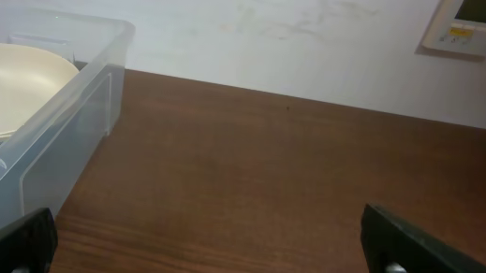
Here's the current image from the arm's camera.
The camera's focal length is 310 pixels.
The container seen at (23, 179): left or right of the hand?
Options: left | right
left
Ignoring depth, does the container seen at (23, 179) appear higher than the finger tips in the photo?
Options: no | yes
yes
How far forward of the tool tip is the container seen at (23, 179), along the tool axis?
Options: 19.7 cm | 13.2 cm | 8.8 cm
8.8 cm
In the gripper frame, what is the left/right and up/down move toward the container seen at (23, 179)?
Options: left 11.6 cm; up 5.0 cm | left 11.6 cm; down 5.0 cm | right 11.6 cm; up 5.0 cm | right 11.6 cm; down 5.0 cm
left 11.6 cm; down 5.0 cm
